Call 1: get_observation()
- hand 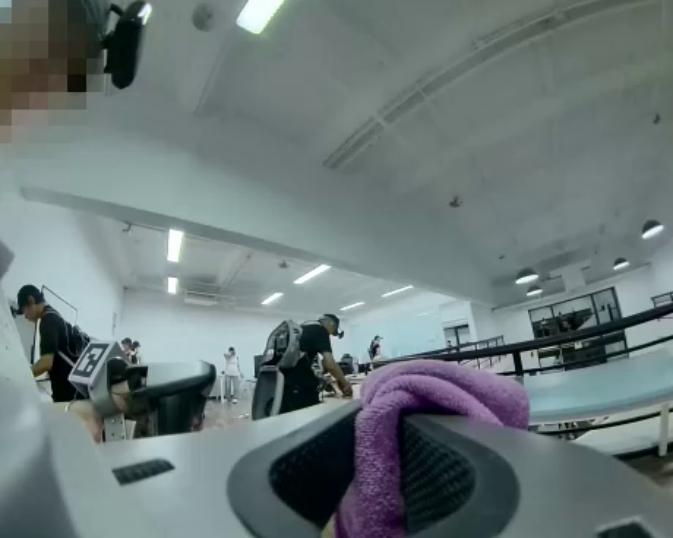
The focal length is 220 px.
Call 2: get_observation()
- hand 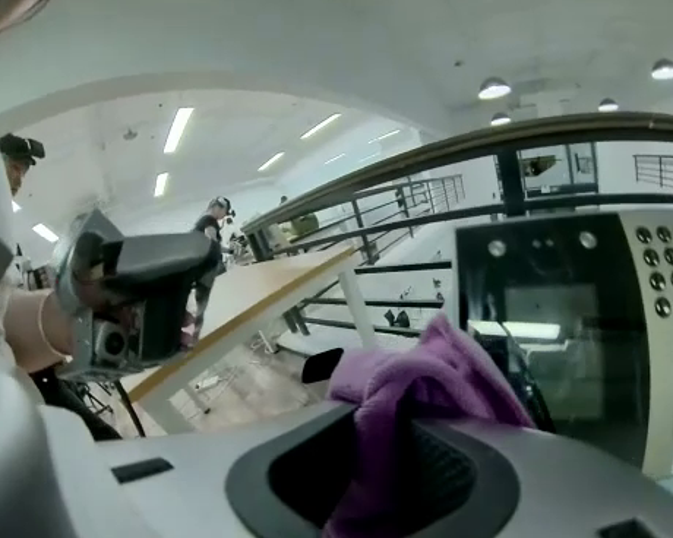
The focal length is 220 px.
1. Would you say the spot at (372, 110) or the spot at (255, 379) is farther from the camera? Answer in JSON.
{"result": "spot at (372, 110)"}
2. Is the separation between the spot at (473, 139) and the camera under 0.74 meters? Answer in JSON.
{"result": true}
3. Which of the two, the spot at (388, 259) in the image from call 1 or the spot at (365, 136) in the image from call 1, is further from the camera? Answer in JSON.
{"result": "spot at (388, 259) in the image from call 1"}
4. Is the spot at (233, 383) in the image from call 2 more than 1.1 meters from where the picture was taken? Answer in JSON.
{"result": true}
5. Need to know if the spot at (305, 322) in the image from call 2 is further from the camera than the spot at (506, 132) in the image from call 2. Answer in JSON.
{"result": true}
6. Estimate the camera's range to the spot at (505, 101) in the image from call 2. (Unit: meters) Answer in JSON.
{"result_m": 3.29}
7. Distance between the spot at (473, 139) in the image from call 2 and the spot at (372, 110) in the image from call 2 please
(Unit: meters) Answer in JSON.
{"result_m": 2.68}
